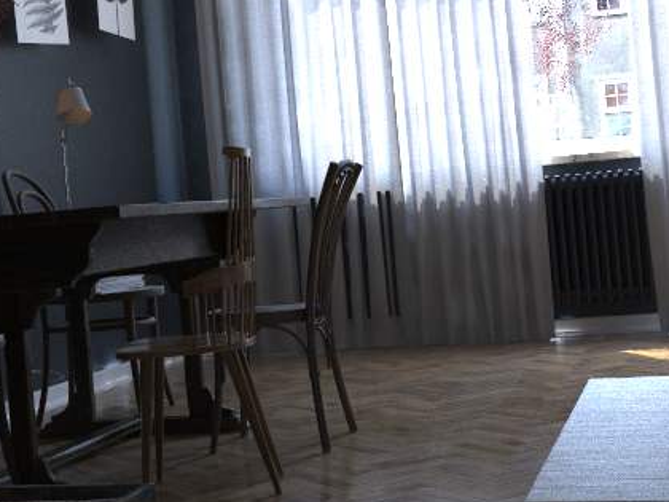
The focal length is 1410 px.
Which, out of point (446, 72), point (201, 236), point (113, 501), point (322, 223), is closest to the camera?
point (113, 501)

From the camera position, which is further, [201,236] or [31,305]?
[201,236]

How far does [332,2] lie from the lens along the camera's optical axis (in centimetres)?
673

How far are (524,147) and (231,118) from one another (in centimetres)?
144

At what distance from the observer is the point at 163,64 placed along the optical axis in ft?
22.8

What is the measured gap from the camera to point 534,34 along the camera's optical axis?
21.5ft

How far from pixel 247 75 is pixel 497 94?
1.21 m

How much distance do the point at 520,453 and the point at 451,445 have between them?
0.83 ft

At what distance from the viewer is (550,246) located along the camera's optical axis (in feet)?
22.0

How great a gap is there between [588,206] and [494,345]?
31.1 inches

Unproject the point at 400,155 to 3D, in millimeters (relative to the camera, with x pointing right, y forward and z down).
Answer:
(308, 6677, -451)

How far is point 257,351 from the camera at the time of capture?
6.95m

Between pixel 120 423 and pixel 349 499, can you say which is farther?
pixel 120 423

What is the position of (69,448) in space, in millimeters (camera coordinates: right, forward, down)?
(-754, 3996, 562)

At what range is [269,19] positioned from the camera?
6.81 m

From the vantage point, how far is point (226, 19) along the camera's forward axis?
6.90 meters

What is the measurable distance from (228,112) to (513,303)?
1.66 metres

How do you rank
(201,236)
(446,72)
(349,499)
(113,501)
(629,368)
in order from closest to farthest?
(113,501)
(349,499)
(201,236)
(629,368)
(446,72)

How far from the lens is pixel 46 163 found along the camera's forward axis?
5587 millimetres

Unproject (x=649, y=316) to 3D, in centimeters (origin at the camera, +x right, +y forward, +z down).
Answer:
(143, 661, 29)

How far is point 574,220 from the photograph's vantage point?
653 cm

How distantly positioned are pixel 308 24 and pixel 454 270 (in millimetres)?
1360

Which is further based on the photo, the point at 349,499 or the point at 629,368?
the point at 629,368
